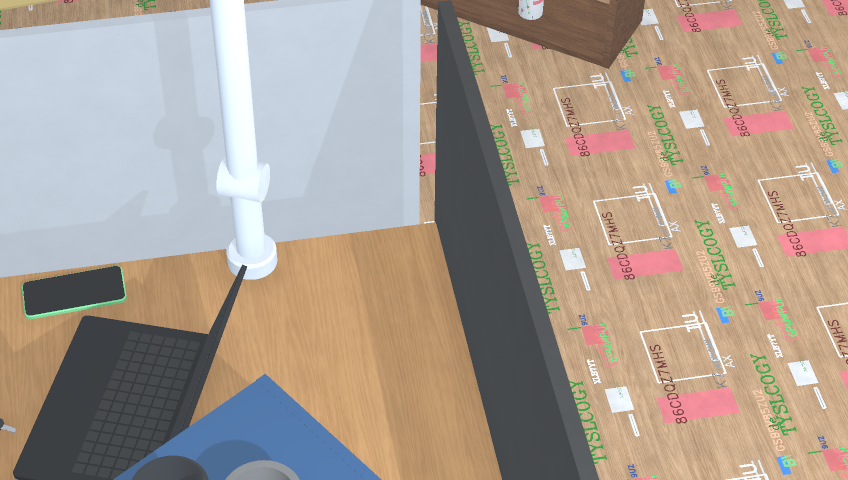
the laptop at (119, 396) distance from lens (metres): 2.31
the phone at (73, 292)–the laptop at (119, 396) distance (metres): 0.23
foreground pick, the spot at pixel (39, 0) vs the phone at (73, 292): phone at (73, 292)
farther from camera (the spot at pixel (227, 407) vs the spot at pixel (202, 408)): spot at pixel (202, 408)
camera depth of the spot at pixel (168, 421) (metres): 2.28
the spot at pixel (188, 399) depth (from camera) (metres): 2.18
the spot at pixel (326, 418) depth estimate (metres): 2.30
